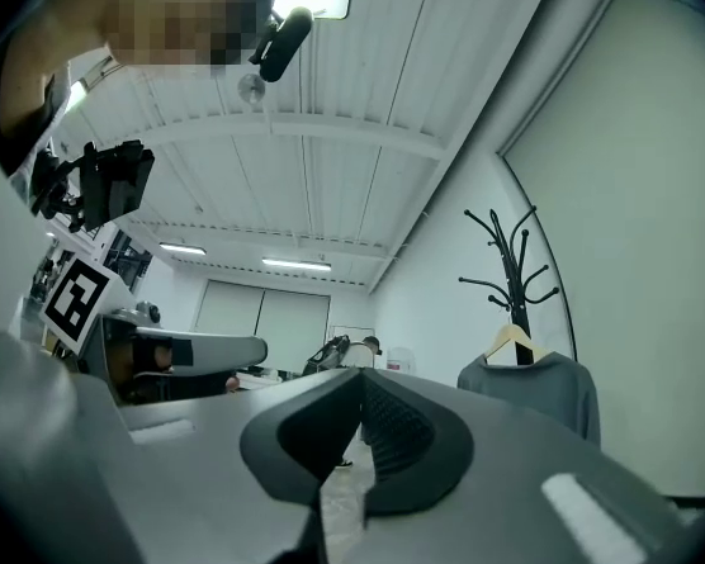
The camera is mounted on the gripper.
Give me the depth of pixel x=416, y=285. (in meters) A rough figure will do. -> 2.3 metres.
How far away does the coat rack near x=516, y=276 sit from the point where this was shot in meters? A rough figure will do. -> 0.5 metres.
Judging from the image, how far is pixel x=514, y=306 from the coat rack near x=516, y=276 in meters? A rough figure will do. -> 0.1 metres.
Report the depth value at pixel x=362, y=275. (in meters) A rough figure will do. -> 4.4 metres.
